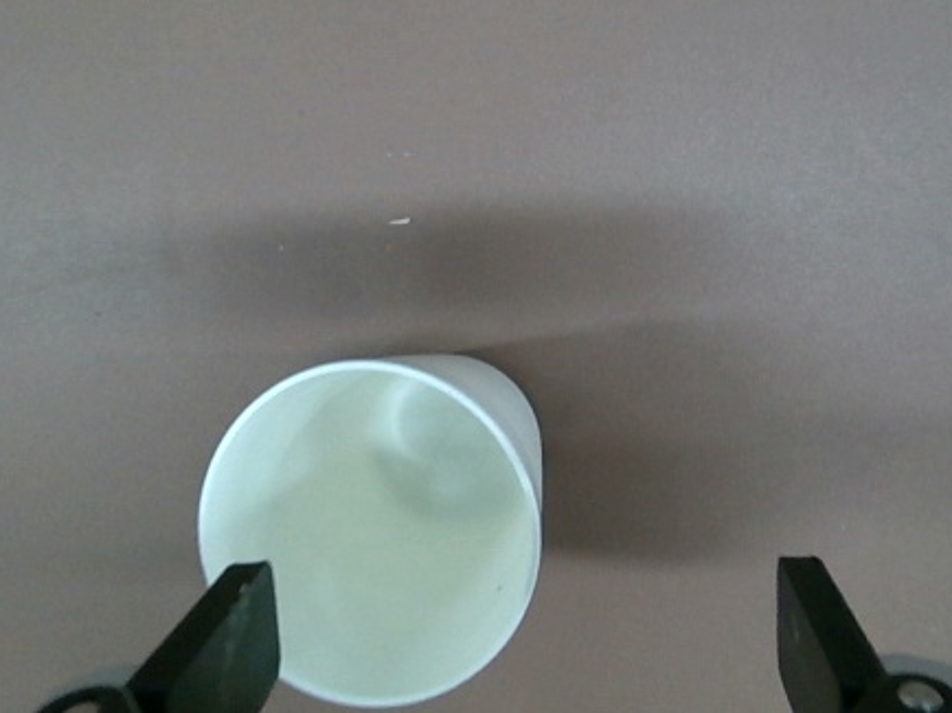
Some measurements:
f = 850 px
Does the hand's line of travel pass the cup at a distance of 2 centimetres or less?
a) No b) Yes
a)
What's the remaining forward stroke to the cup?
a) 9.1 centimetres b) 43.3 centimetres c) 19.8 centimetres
a)
